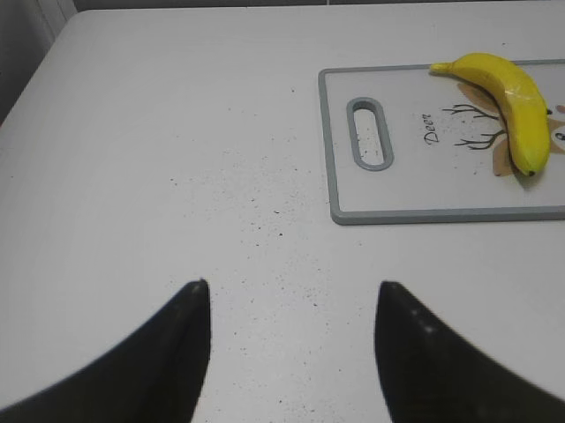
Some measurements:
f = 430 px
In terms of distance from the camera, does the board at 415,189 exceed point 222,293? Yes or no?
yes
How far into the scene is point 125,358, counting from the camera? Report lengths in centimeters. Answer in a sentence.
The camera sees point 125,358 at a depth of 8.0 cm.
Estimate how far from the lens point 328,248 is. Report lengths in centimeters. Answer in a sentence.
Point 328,248 is at a depth of 38.5 cm.
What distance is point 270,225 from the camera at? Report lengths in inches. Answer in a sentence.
The distance from the camera to point 270,225 is 15.9 in.
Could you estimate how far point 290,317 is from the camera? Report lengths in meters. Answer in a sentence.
Point 290,317 has a depth from the camera of 0.346 m.
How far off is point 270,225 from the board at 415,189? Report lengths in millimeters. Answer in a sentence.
From the board at 415,189 to point 270,225 it is 143 mm.
